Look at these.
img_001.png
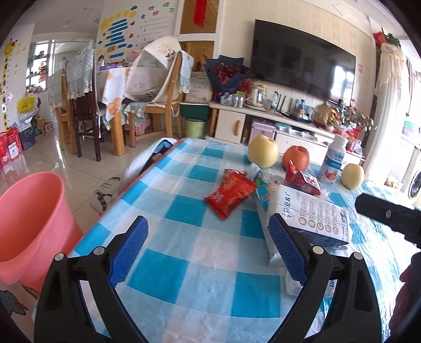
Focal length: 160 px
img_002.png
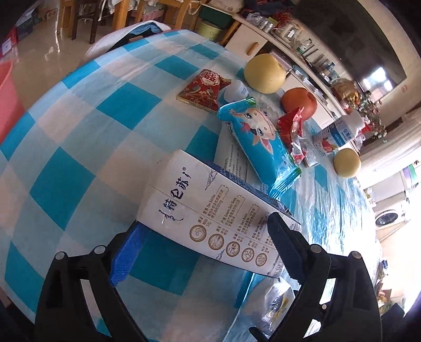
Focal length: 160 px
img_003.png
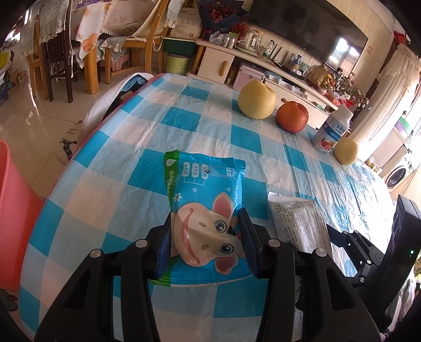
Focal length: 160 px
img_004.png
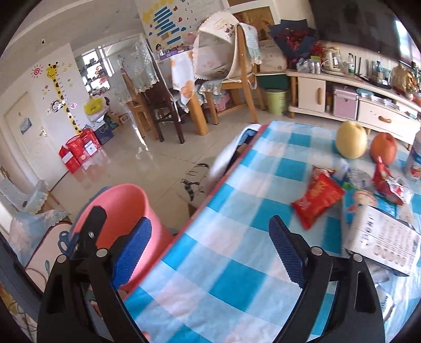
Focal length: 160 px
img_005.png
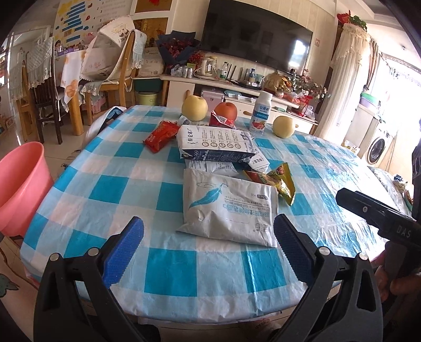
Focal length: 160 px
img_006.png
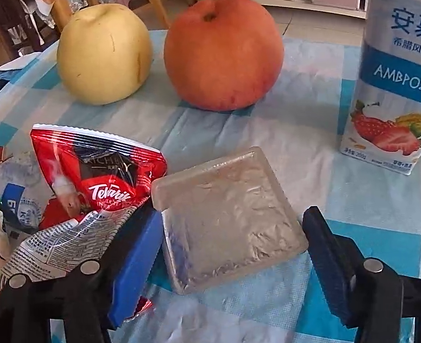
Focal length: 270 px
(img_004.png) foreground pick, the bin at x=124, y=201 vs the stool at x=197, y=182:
bin
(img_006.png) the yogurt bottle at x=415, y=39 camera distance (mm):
69
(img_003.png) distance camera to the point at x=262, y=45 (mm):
1096
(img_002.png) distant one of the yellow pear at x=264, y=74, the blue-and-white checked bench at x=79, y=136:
yellow pear
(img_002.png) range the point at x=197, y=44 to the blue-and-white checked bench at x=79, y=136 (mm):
314
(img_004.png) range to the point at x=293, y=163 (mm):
301
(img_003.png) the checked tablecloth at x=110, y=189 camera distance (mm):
149
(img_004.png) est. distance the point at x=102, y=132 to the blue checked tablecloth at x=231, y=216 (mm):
3112
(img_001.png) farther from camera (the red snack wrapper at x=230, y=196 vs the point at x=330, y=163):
point at x=330, y=163
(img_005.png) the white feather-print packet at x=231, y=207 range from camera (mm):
209
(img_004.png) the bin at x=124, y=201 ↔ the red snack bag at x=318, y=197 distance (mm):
376
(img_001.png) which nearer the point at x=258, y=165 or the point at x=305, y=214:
point at x=305, y=214
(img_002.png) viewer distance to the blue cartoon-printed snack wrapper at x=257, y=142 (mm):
149
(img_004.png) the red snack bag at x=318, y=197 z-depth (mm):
198
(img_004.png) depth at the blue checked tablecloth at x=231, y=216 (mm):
251
